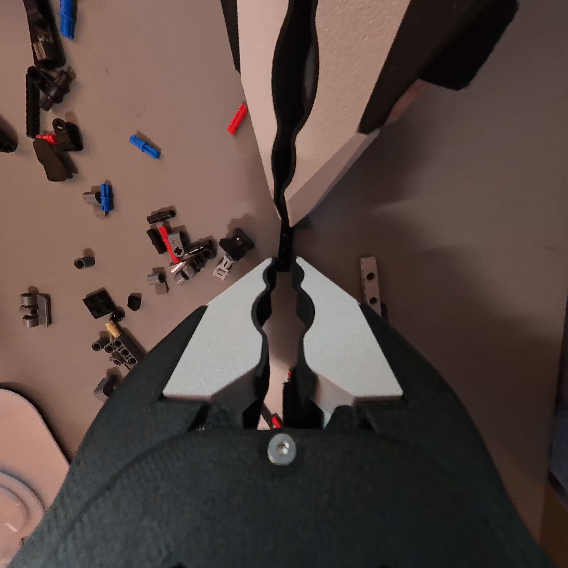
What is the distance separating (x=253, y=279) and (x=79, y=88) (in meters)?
0.15

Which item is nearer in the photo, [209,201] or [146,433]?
[146,433]

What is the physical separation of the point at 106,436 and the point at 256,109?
118mm

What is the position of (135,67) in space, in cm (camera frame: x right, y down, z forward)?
(-8.1, -11.7, 12.9)

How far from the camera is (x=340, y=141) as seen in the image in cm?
8.1

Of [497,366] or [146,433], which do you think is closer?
[146,433]

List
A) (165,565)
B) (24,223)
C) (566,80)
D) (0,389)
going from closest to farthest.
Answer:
(165,565) → (566,80) → (24,223) → (0,389)

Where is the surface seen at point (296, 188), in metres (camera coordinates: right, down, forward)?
(0.005, -0.042, 0.105)

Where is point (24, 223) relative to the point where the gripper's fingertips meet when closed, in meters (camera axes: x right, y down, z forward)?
(-0.169, -0.024, 0.003)

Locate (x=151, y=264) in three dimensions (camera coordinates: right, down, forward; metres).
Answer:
(-0.088, -0.013, 0.159)

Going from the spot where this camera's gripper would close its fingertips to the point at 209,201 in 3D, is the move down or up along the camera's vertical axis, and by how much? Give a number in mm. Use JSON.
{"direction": "up", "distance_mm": 35}

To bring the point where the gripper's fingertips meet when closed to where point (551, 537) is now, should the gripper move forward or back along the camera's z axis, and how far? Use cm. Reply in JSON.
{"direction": "forward", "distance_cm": 12.5}

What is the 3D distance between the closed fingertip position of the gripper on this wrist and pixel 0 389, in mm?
247

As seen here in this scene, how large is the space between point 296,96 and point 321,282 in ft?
0.25

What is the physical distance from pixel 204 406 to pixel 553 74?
0.22 meters

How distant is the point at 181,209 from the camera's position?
148 mm

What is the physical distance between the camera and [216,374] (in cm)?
6.8

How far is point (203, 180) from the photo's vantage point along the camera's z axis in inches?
5.64

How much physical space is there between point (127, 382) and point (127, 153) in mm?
137

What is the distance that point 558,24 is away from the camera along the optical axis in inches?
4.55

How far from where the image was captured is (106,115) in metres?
0.14

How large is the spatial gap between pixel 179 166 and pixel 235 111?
0.04m

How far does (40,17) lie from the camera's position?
120mm

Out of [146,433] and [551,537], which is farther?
[551,537]

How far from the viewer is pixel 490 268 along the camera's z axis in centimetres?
14.8

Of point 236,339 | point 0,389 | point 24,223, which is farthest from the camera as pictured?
point 0,389

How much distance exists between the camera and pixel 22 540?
23.3cm
